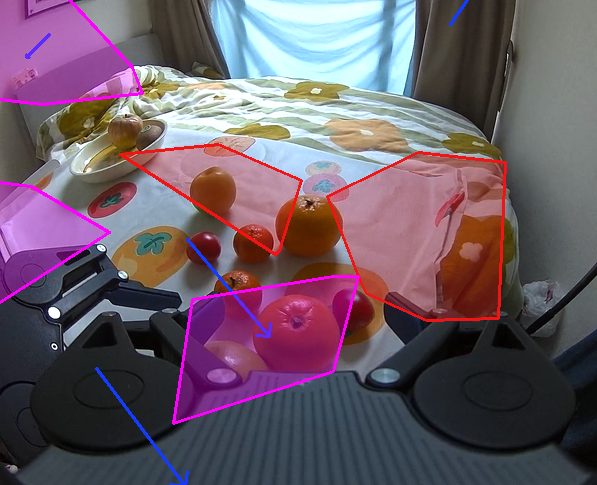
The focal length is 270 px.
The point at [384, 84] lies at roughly 143.0 cm from the camera.
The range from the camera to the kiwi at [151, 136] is 39.8 cm.
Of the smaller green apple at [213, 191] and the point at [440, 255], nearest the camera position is the point at [440, 255].
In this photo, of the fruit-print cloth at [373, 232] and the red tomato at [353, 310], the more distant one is the fruit-print cloth.
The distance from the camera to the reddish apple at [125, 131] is 40.0 cm.
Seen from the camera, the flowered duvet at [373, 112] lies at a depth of 100.2 cm.
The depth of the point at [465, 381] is 4.9 cm.
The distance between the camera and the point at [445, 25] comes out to 92.9 cm.
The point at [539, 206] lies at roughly 65.7 cm from the camera.
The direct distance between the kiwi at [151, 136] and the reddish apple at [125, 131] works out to 6.6 cm.
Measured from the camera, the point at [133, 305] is 15.8 cm away.
